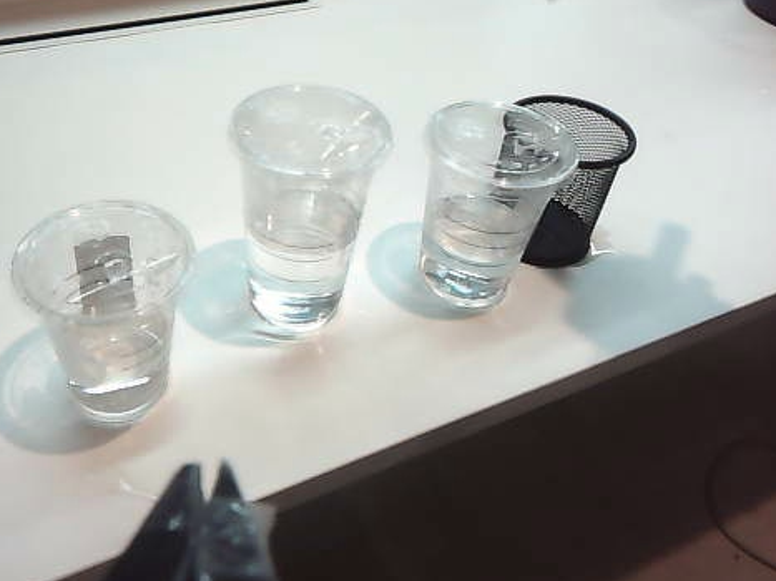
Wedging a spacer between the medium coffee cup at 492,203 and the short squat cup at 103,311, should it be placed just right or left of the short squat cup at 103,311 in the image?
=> right
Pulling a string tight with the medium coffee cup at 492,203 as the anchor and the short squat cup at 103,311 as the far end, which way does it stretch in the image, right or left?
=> left
